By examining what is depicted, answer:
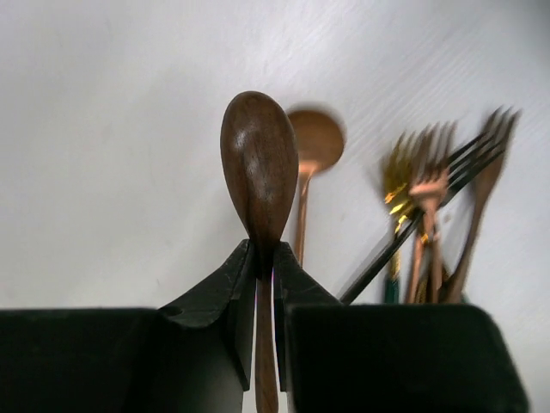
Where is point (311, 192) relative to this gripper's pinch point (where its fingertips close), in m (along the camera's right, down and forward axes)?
(0.030, -0.030, 0.092)

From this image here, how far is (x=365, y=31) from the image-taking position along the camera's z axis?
0.218 m

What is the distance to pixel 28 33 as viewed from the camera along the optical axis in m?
0.216

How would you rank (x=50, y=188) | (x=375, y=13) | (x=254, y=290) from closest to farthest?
(x=254, y=290)
(x=375, y=13)
(x=50, y=188)

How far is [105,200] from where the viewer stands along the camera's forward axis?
241 mm

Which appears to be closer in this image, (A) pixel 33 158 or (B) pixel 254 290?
(B) pixel 254 290

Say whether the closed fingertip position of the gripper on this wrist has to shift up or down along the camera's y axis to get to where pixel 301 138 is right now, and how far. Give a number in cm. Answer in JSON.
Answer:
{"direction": "up", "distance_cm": 6.3}

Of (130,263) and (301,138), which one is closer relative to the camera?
(301,138)

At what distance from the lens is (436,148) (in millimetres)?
233

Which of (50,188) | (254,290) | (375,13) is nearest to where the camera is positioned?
(254,290)

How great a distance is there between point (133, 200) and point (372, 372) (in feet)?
0.788

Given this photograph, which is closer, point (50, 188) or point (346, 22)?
point (346, 22)

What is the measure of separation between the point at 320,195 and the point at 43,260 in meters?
0.213

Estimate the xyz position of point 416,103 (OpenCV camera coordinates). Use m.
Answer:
(0.095, -0.074, 0.229)

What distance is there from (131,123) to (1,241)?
13.5 cm

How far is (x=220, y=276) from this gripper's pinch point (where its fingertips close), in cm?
5.1

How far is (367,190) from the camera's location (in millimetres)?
242

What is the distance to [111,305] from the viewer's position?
0.852 feet

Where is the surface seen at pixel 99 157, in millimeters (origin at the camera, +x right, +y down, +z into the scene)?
(-125, -37, 234)

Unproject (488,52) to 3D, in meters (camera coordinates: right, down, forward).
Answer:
(0.141, -0.106, 0.222)

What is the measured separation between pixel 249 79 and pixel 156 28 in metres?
0.067

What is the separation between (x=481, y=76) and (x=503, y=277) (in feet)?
0.498

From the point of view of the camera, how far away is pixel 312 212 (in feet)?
0.804

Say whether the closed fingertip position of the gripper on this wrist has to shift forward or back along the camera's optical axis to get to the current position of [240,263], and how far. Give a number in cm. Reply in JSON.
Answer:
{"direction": "back", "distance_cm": 3.8}

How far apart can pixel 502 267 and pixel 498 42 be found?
0.162m

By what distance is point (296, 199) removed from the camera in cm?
24.2

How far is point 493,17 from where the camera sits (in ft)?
0.712
